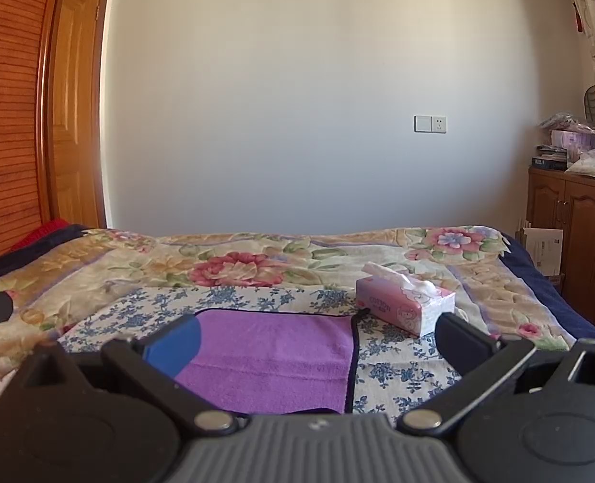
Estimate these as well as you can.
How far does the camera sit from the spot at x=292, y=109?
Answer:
about 1.69 m
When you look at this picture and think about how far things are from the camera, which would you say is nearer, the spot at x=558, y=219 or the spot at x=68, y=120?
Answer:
the spot at x=558, y=219
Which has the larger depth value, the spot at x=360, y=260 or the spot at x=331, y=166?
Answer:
the spot at x=331, y=166
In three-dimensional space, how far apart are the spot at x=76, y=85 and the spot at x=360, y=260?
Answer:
about 1.81 m
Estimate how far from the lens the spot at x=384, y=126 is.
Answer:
about 1.65 m
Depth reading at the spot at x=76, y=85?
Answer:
about 1.57 m
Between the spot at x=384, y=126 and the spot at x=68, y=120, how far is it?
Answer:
about 1.69 m
